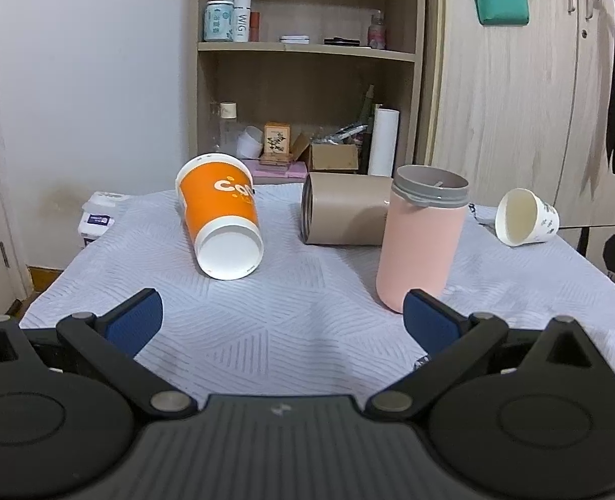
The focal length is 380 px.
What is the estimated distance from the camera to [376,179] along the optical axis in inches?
15.78

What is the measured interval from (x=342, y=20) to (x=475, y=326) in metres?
1.031

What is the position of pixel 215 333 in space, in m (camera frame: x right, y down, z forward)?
(-0.067, 0.063, 0.269)

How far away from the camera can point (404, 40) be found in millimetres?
750

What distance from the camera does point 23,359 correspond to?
63 mm

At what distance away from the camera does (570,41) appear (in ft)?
2.037

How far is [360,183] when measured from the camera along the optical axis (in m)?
0.387

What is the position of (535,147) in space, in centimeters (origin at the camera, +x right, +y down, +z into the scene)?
(54.4, -22.0, 74.4)

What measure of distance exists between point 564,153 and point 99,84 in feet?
4.486

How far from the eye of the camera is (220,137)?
904 mm

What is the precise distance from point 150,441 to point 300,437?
0.078 feet

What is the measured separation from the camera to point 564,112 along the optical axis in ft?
2.311

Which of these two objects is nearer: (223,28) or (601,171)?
(223,28)

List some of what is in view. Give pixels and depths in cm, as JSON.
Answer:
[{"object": "tipped orange cup", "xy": [224, 216], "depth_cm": 31.7}]

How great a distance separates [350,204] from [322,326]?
0.139m

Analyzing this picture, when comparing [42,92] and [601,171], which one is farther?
[42,92]

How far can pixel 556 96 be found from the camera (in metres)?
0.686

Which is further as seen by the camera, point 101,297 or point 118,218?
point 118,218
